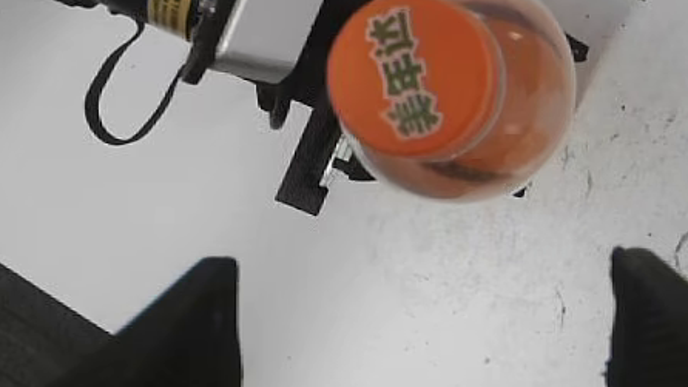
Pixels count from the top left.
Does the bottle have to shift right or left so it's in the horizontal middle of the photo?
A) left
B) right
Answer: A
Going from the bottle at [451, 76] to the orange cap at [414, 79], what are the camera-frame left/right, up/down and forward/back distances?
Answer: left 0.6 cm, down 0.0 cm and forward 0.0 cm
